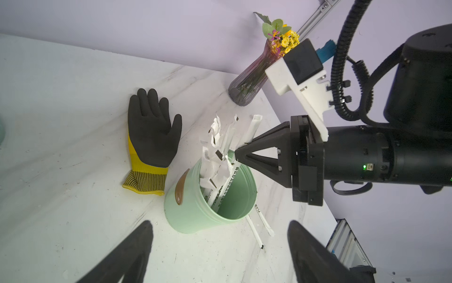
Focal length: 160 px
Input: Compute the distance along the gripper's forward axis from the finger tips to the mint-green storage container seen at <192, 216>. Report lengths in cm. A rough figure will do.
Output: Roughly 10 cm
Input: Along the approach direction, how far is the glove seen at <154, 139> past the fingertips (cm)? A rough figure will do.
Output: Roughly 25 cm
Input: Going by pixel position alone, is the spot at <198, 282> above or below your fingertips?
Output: Below
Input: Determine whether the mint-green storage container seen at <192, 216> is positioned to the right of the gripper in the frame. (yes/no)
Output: No
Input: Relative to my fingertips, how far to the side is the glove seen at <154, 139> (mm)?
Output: Left by 149 mm
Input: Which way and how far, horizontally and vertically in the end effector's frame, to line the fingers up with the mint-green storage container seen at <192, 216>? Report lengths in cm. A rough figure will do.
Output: Left by 4 cm, down by 11 cm
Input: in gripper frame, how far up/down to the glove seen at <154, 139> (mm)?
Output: Down by 69 mm
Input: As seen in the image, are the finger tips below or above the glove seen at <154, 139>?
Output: Below
